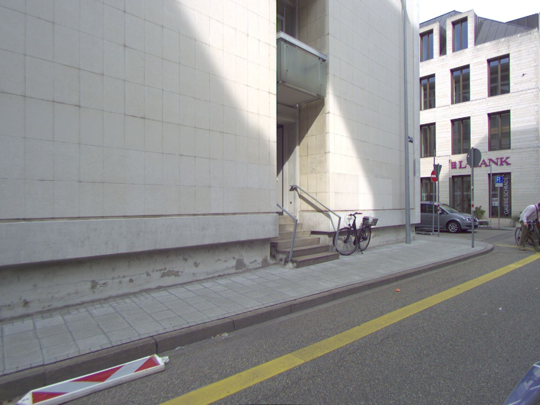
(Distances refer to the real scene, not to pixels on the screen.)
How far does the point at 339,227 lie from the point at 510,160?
19.7 m

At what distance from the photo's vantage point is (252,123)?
22.5ft

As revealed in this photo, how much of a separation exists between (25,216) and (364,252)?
7490mm

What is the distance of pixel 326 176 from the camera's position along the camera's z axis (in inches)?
349

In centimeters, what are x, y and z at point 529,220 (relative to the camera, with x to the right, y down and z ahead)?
(828, 54, 1054)

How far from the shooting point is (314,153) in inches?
359

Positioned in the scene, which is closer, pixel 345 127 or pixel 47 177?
pixel 47 177

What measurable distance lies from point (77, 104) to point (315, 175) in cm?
595

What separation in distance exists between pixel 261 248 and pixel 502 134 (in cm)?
2293

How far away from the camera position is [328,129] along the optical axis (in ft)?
28.8

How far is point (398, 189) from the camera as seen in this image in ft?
37.6

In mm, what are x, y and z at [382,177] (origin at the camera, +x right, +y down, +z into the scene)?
(3624, -775, 10705)

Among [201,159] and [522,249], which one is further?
[522,249]

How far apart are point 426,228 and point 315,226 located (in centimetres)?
974

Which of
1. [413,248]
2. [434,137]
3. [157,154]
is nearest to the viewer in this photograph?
[157,154]

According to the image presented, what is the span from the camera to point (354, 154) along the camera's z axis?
9.55m

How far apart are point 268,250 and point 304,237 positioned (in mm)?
1229

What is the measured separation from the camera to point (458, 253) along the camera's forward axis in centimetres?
947

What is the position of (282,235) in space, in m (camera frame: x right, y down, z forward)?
(0.33, 0.77, 8.16)

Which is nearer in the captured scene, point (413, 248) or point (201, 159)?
point (201, 159)

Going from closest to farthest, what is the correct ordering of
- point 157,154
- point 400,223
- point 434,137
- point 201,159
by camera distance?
point 157,154, point 201,159, point 400,223, point 434,137

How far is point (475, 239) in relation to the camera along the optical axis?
13577 mm

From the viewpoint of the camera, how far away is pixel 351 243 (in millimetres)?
9587
